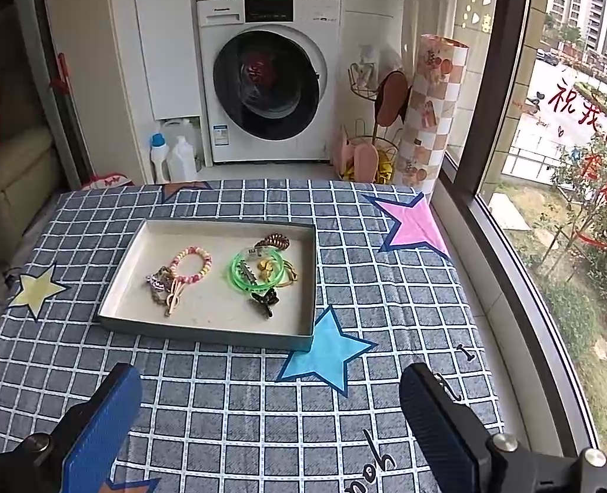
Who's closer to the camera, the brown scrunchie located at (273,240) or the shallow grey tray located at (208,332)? I'd say the shallow grey tray.
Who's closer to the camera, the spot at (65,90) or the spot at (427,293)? I'd say the spot at (427,293).
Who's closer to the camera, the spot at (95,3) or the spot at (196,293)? I'd say the spot at (196,293).
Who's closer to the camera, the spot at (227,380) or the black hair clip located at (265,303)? I'd say the spot at (227,380).
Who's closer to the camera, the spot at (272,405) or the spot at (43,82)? I'd say the spot at (272,405).
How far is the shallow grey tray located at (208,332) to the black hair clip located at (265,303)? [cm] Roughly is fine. approx 9 centimeters
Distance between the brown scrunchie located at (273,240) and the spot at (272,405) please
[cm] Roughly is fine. Close to 25 centimeters.
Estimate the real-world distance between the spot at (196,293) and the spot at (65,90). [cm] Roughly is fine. I get 108 centimeters.
